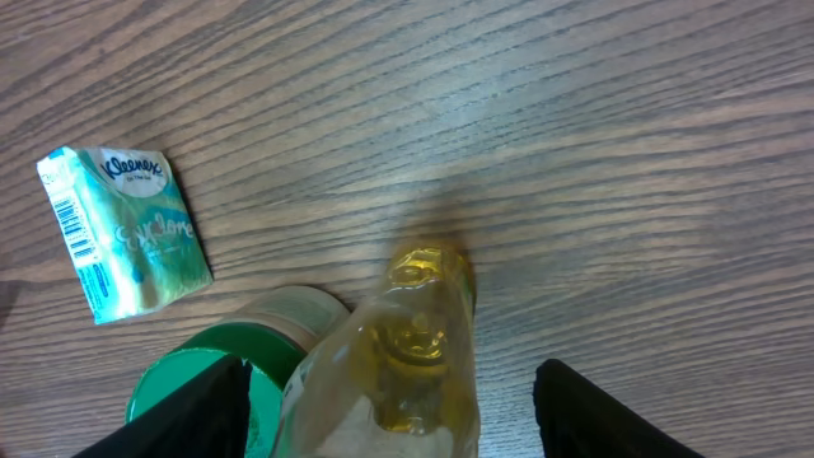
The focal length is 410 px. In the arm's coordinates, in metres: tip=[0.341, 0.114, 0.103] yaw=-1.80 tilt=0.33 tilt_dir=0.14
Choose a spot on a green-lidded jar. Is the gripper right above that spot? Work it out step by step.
Green-lidded jar: at (272, 331)
Going straight down, the gripper lands at: (432, 271)
Offset right in the picture ~ -0.054 m
Offset up in the picture ~ -0.011 m
Picture right, in the arm's axes = (cos(yaw), sin(yaw)) = (cos(-1.80), sin(-1.80)) = (-0.227, -0.974)
Picture up, in the arm's axes = (-sin(yaw), cos(yaw)) = (0.974, -0.227)
Move = offset right * picture right + offset up * picture up = -0.054 * (-0.227, -0.974) + (-0.011) * (0.974, -0.227) = (0.002, 0.055) m
Target = tip + move = (0.341, 0.114) + (0.002, 0.055) = (0.343, 0.169) m
Distance to move = sqrt(0.002**2 + 0.055**2) = 0.055 m
Lined up (within 0.02 m)? 0.055 >= 0.02, so no
